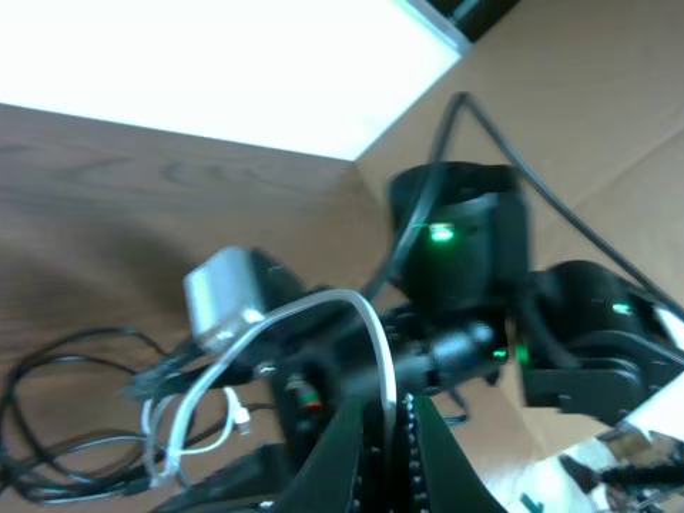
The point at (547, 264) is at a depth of 0.866 m.
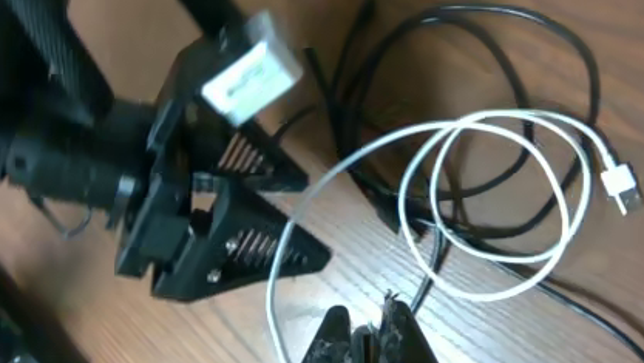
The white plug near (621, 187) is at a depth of 0.264 m.
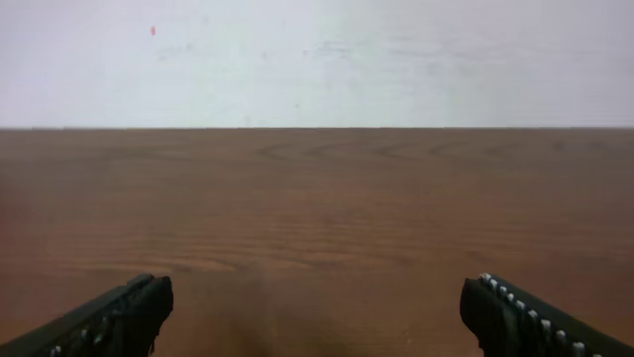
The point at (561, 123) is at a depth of 0.643 m.
